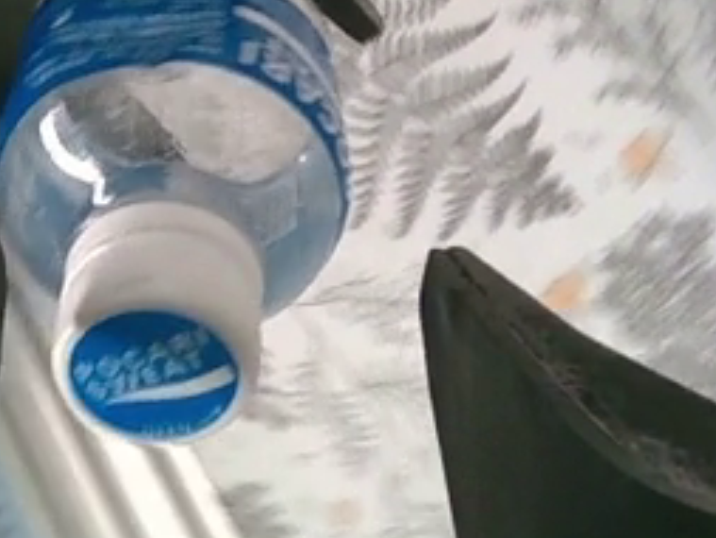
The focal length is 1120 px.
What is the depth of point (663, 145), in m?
0.40
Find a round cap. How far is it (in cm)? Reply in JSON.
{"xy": [159, 312], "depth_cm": 15.5}
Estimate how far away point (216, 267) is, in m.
0.16
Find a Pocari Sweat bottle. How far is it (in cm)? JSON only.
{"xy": [168, 148], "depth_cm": 18.0}
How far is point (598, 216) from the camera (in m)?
0.40
